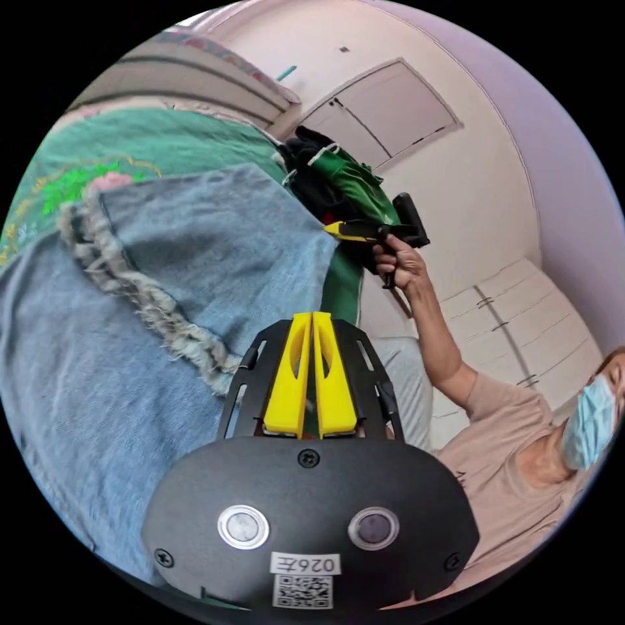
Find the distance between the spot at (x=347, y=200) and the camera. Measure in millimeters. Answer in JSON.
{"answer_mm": 500}
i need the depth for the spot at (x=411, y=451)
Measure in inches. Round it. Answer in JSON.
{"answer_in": 2}
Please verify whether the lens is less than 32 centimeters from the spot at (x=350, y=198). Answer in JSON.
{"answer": false}
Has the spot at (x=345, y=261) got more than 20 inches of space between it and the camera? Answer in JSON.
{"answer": true}
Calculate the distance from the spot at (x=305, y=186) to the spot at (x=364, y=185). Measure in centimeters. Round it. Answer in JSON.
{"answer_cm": 21}
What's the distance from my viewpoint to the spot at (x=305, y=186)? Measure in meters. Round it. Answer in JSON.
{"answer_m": 0.54}
